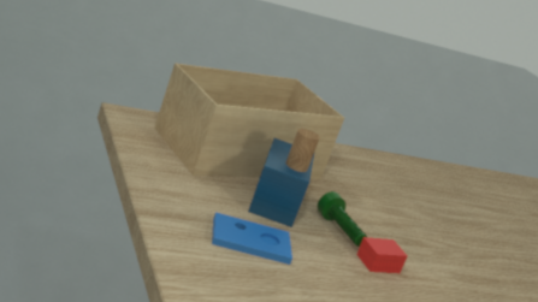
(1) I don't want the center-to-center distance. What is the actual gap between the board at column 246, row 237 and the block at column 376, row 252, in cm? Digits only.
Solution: 9.8
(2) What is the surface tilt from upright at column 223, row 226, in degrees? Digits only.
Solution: 90
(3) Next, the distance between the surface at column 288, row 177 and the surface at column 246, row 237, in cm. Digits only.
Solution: 10.6
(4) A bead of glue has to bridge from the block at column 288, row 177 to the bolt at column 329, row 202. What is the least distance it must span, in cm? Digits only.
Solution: 2.6
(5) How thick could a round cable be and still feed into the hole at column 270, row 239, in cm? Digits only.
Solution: 2.6
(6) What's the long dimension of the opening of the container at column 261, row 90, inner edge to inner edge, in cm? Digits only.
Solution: 22.4
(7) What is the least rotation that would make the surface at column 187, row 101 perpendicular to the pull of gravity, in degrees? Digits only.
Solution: 90
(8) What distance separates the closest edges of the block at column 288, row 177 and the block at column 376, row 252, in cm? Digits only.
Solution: 9.2
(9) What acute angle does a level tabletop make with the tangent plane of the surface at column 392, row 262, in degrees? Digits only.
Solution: 90
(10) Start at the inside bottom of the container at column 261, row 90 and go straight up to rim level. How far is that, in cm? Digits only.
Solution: 10.6
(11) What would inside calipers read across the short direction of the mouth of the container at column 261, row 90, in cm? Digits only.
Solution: 13.5
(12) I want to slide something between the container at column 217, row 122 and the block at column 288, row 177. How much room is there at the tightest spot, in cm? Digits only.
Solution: 0.7
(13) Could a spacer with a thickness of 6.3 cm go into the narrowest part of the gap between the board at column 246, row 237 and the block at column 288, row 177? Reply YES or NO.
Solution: NO
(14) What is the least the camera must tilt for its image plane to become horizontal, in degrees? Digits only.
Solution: 68
